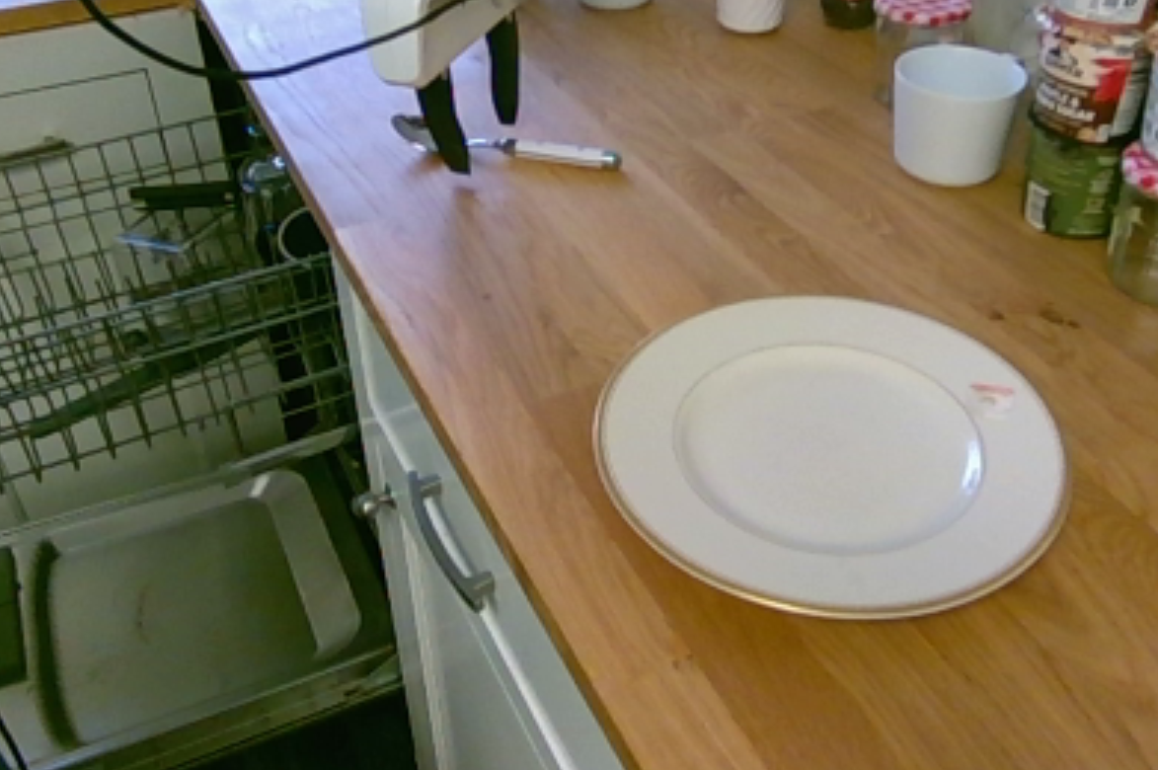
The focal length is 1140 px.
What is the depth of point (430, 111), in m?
0.862
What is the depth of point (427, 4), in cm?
80.2
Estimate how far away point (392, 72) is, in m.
0.800
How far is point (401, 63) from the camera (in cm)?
79.3
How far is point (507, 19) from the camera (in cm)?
91.8
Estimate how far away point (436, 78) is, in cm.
83.5
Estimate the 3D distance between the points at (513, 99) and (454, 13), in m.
0.131
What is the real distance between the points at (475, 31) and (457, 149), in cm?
9.1
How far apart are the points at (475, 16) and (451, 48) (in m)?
0.040
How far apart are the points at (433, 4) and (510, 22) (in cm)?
12.1
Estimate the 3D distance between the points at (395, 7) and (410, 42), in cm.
2.5
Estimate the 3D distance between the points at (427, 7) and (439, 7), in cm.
1.5
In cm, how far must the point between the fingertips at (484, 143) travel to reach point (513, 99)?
4.7
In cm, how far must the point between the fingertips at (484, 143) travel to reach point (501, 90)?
4.9
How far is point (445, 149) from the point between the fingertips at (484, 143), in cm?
5.5
